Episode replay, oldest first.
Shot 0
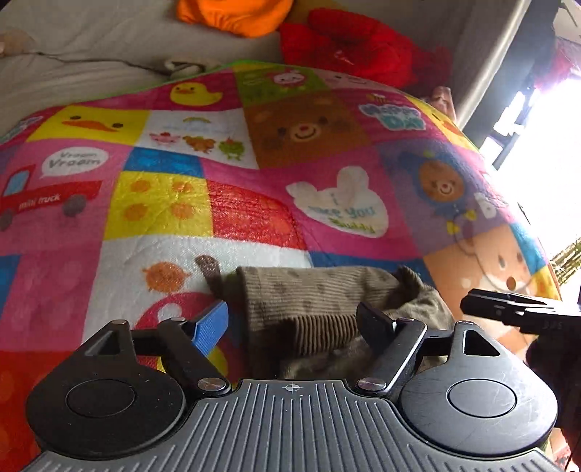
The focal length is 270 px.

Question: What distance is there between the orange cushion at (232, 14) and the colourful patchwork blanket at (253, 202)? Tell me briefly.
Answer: Estimated: 29.7 in.

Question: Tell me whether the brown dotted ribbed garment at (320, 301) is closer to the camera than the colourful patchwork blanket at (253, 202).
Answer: yep

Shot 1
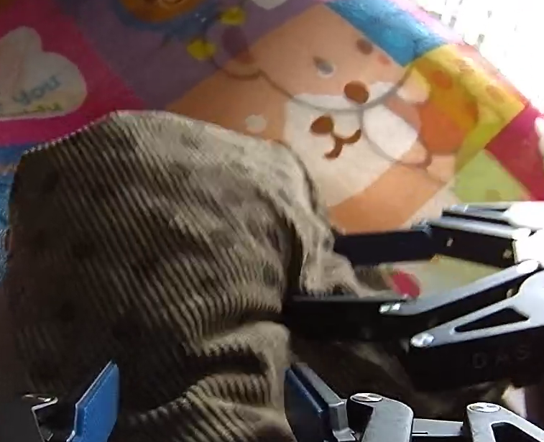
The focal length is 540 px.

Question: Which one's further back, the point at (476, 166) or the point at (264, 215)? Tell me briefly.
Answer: Looks like the point at (476, 166).

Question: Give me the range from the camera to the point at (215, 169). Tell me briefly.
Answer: The point at (215, 169) sits about 8.6 in away.

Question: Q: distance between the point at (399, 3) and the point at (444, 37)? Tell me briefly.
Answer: Roughly 2.4 in.

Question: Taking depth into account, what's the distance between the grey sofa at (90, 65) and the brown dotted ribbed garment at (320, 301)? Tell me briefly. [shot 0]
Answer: My estimate is 36.6 in.

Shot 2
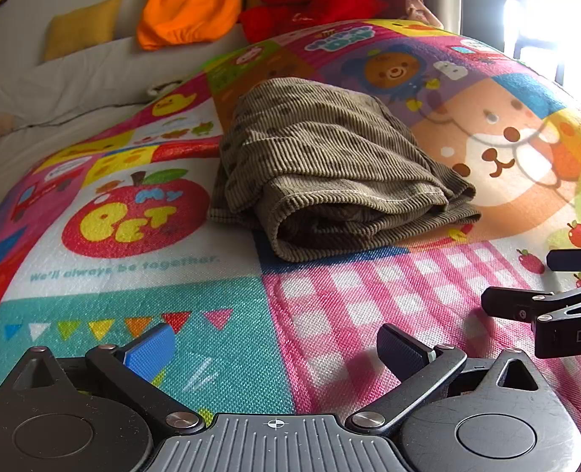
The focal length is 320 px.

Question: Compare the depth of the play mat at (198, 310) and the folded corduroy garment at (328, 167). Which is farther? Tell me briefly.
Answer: The folded corduroy garment sits farther back.

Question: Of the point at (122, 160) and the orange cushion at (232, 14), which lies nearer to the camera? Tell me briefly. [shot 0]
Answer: The point at (122, 160) is in front.

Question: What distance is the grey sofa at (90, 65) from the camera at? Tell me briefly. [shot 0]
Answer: Close to 20.9 in.

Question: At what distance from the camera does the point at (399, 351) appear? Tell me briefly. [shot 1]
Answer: The depth is 7.5 in.

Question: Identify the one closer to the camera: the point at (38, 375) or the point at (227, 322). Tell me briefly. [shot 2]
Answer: The nearer one is the point at (38, 375).

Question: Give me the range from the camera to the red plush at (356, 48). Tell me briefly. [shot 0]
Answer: That's 25.1 in.

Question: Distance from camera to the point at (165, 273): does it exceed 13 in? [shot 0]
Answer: nope

